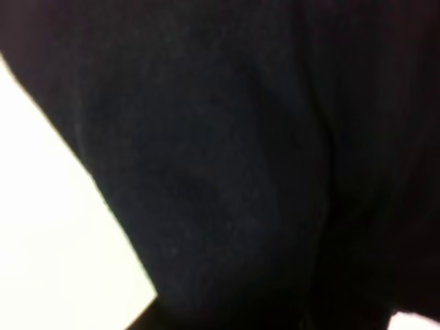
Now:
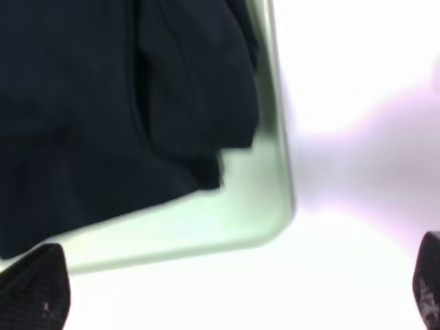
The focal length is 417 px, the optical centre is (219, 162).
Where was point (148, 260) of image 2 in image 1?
out of view
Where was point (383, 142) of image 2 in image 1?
out of view
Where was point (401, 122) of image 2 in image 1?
out of view
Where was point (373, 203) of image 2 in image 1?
out of view
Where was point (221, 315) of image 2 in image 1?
out of view
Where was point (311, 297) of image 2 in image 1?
out of view
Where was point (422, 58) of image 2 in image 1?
out of view
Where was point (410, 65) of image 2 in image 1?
out of view
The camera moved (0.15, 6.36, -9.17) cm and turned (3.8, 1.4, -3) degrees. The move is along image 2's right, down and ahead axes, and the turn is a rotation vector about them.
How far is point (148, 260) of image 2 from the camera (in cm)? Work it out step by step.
Match in image 1: out of view, so can't triangulate
Depth by eye ≈ 34.9 cm
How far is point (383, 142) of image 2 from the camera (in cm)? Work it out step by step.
Match in image 1: out of view, so can't triangulate
Depth by eye ≈ 32.5 cm
